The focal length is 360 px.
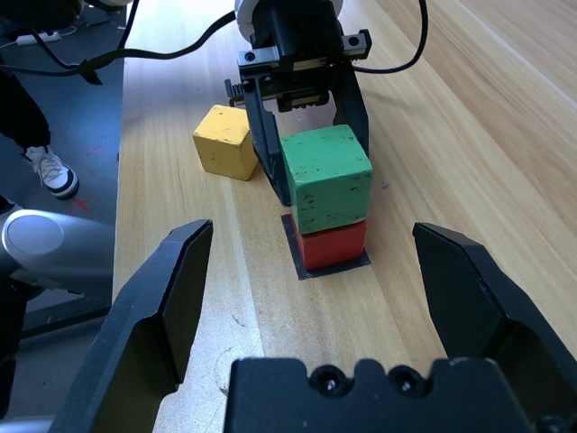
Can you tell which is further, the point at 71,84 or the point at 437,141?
the point at 71,84

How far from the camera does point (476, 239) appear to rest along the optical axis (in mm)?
237

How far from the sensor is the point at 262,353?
20.6 cm

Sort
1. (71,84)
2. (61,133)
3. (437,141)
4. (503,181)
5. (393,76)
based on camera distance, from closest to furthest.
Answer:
(503,181)
(437,141)
(393,76)
(61,133)
(71,84)

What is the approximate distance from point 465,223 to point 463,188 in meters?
0.03

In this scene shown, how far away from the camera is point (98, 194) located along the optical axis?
4.200ft

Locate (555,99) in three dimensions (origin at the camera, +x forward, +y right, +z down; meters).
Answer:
(0.308, 0.240, -0.100)

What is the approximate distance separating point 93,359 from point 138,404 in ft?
0.05

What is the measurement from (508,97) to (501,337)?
0.31m

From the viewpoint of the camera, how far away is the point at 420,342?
203mm

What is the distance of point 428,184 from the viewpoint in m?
0.27

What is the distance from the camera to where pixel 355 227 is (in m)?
0.20

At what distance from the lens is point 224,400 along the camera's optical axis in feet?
0.63

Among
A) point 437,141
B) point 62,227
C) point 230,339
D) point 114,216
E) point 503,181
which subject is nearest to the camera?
point 230,339

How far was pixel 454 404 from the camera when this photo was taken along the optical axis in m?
0.05

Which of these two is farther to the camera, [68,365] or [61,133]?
[61,133]

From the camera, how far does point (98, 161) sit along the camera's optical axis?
137.6 cm

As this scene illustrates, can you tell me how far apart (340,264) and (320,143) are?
0.09 meters

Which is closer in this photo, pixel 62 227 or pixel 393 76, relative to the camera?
pixel 393 76

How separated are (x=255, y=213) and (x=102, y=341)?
0.20 meters

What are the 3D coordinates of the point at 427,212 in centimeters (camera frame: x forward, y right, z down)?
(25.3, 10.4, -0.1)

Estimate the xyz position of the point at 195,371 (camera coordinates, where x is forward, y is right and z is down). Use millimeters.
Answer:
(203, -50, 90)

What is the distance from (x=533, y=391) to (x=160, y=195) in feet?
0.86
